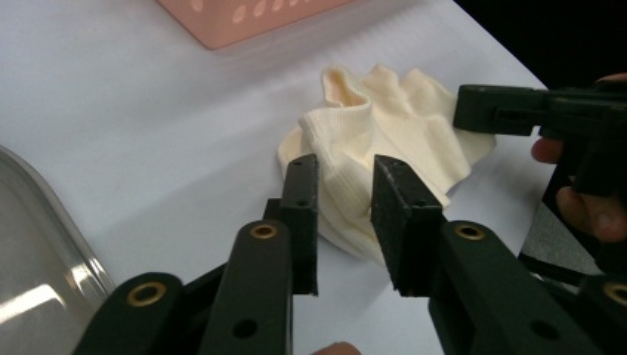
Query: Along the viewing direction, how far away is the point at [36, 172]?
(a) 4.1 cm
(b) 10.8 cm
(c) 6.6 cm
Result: b
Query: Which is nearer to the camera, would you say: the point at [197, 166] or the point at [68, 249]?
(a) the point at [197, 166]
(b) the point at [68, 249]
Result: b
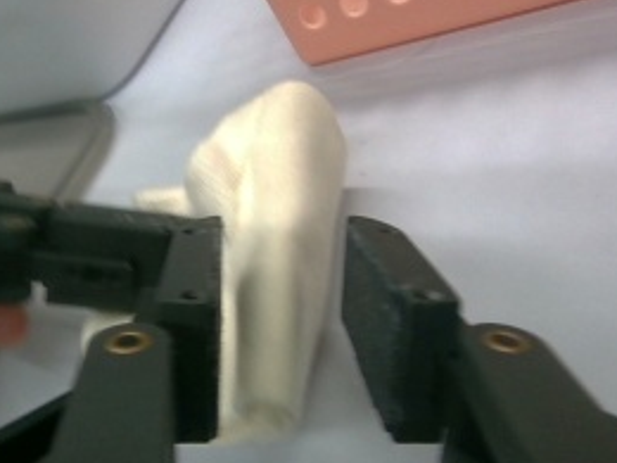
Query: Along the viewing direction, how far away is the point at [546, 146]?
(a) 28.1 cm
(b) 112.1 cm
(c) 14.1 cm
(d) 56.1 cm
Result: c
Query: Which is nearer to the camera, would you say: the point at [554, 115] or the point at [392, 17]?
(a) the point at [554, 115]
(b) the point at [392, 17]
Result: a
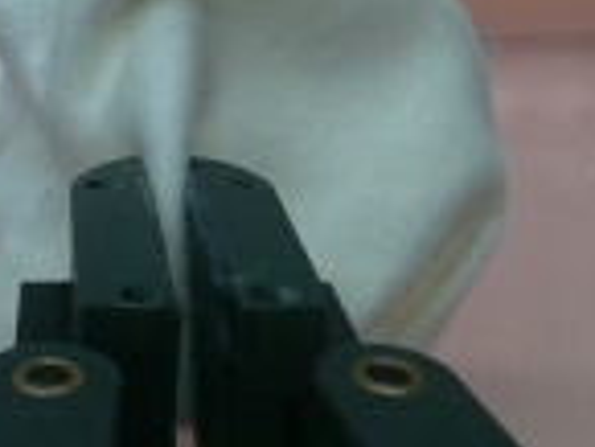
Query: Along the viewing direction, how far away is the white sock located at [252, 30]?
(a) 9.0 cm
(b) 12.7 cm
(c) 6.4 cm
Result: b
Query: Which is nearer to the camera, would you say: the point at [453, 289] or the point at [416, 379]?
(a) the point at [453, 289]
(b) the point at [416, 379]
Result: b
